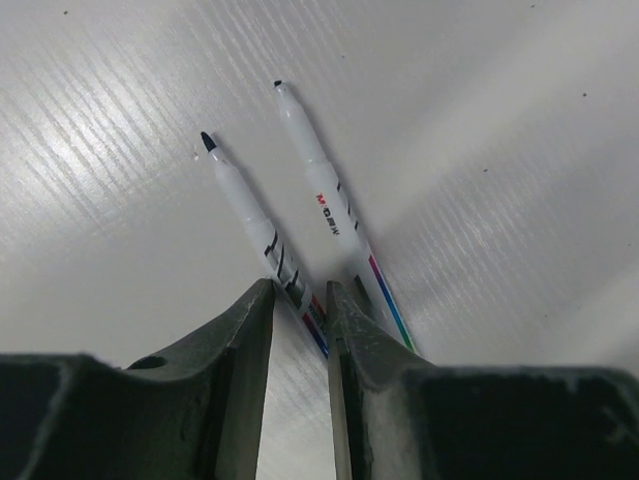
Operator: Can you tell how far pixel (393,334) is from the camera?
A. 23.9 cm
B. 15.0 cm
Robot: B.
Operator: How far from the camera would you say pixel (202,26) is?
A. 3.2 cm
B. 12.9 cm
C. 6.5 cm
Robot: B.
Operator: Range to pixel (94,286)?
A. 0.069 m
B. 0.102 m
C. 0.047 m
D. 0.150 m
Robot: D.
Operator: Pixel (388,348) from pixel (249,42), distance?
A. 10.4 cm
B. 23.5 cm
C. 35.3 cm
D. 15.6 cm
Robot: A.
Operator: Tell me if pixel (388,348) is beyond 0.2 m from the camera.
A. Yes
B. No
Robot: B.
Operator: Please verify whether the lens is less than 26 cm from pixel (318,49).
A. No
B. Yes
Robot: B.
